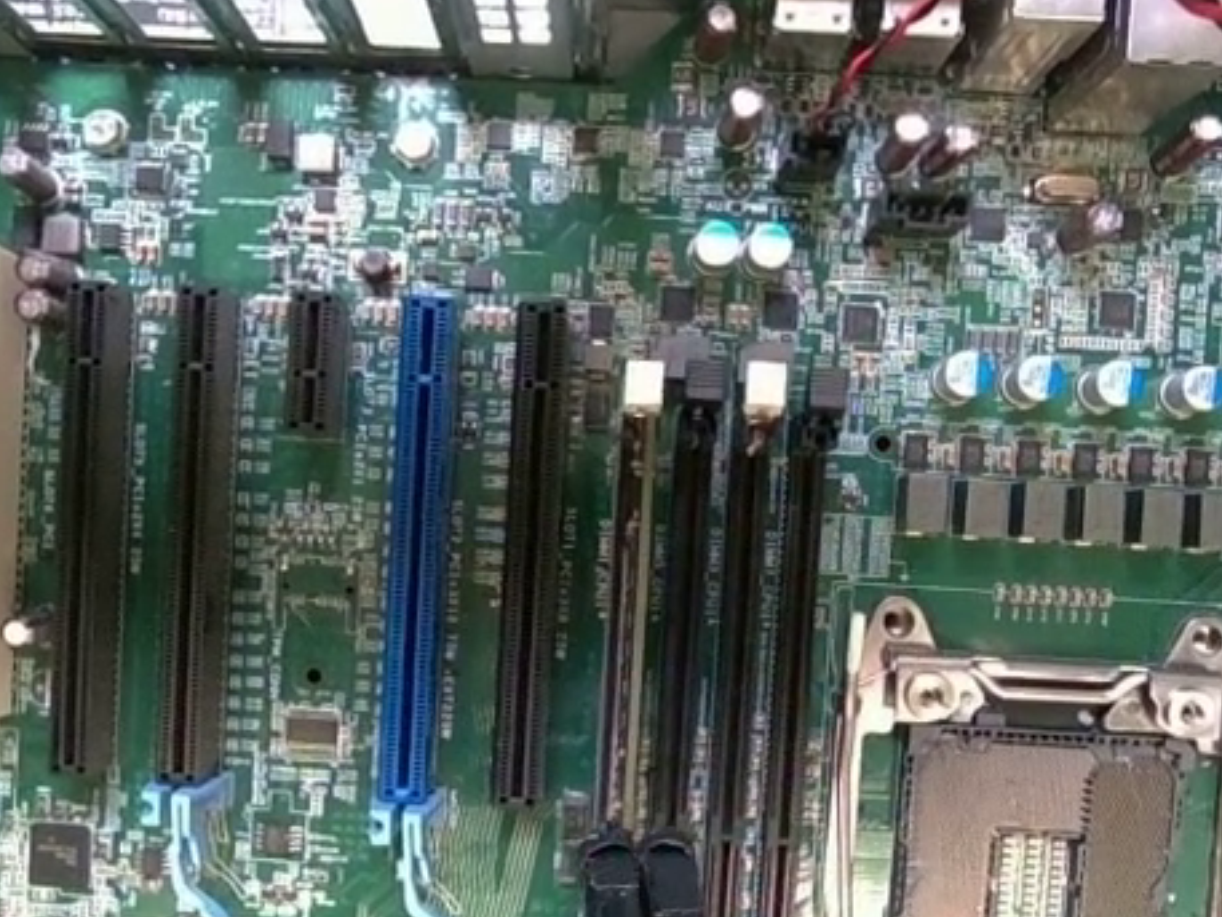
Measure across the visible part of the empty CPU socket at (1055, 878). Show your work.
Actual size ≈ 4.7 cm
Edge pixels: (904, 865), (1165, 888)
Size in the image = √((1165 − 904)² + (888 − 865)²) = 262 px
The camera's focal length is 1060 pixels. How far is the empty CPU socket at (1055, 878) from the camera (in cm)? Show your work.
Distance = focal length × actual size / size in the image = 1060 × 4.7 / 262 = 19.0 cm
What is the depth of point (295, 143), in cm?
19.3
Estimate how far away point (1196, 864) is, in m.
0.19
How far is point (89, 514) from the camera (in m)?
0.19
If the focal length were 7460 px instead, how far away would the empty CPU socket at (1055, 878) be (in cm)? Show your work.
Distance = focal length × actual size / size in the image = 7460 × 4.7 / 262 = 133.8 cm
